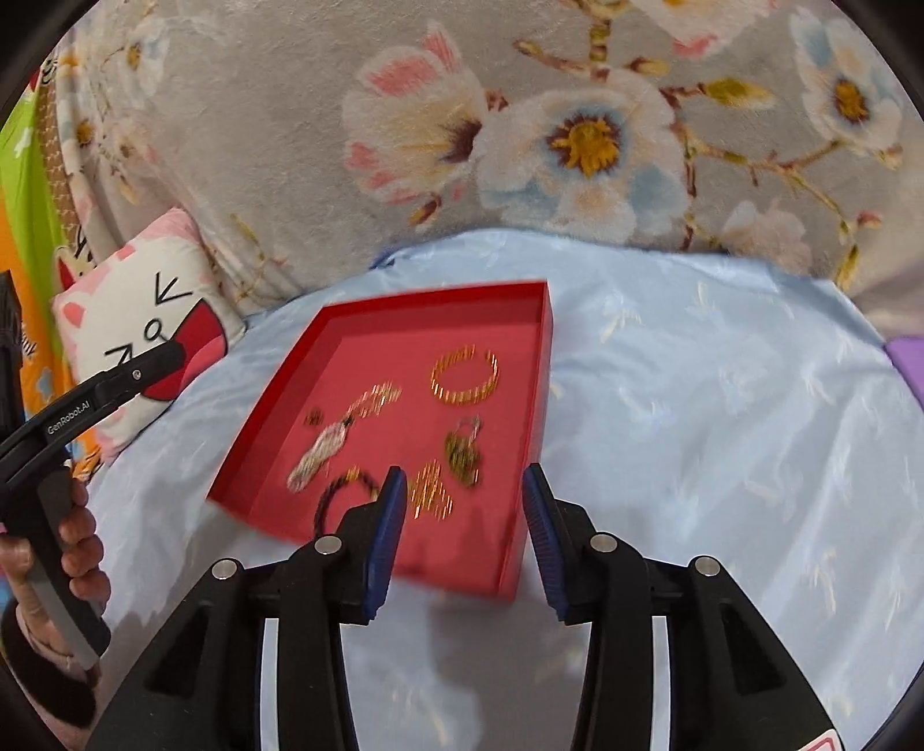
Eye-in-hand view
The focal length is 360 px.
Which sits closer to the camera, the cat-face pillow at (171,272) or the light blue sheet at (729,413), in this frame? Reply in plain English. The light blue sheet, it seems.
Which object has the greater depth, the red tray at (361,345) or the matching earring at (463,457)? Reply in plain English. My answer is the red tray.
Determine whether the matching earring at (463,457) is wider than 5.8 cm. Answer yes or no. No.
